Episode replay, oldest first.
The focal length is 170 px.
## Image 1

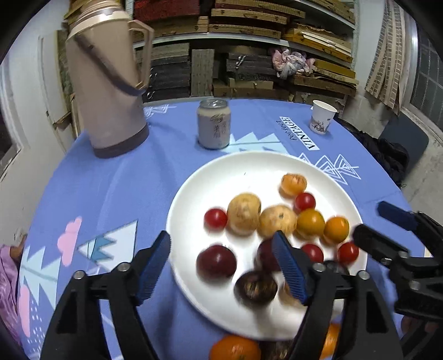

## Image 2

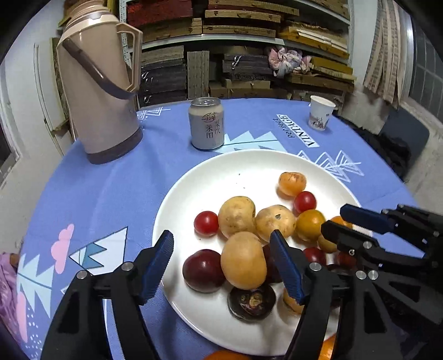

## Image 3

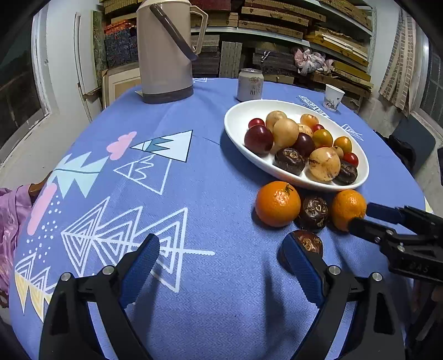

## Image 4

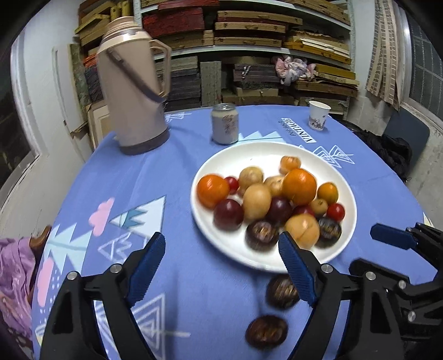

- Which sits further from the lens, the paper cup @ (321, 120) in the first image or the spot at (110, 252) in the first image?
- It would be the paper cup @ (321, 120) in the first image.
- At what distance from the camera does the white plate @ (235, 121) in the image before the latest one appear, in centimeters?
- Maybe 26.8 centimetres.
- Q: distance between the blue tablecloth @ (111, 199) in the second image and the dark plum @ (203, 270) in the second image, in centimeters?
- Looks like 20.2 centimetres.
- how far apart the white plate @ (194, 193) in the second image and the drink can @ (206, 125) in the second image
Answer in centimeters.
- About 13.2 centimetres.
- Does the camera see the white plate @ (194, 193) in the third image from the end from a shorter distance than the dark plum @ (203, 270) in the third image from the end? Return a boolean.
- False
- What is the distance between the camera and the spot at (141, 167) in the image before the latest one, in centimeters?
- 22.1 centimetres or so.
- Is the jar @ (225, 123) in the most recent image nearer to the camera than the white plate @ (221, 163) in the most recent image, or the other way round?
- The white plate sits closer.
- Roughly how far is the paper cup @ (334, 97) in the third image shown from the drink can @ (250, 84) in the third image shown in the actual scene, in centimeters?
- Close to 31.1 centimetres.
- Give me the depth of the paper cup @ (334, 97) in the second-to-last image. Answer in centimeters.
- The depth is 41.3 centimetres.
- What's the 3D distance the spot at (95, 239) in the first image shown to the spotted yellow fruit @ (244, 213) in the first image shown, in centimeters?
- Approximately 21.1 centimetres.
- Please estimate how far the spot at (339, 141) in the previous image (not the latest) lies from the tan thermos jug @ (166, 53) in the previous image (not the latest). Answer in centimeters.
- Close to 42.3 centimetres.
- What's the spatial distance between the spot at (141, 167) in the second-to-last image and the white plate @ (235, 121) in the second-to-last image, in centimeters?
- It comes to 16.5 centimetres.
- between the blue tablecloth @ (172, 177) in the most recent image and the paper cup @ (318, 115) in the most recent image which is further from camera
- The paper cup is farther.
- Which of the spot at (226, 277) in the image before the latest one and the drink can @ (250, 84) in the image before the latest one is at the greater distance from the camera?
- That would be the drink can @ (250, 84) in the image before the latest one.
